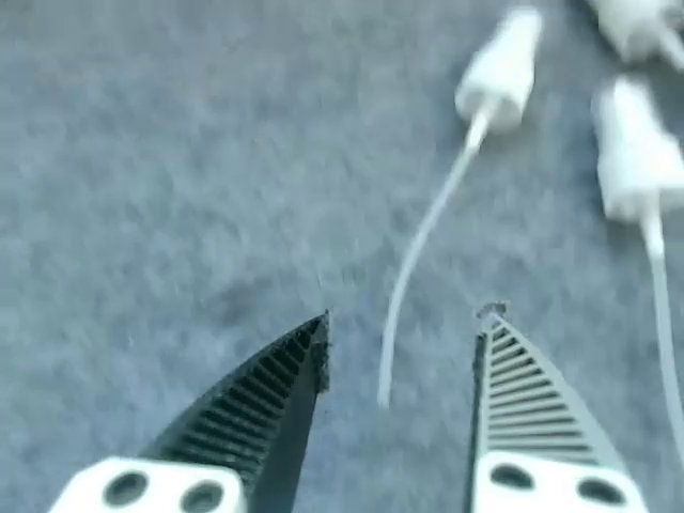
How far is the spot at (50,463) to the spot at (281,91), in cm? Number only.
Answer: 16
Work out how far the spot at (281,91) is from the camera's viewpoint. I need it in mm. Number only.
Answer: 194
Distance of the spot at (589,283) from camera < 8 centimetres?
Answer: No
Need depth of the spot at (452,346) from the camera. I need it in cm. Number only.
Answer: 15
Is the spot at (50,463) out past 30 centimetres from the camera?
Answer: No
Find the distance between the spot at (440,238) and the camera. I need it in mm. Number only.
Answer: 162
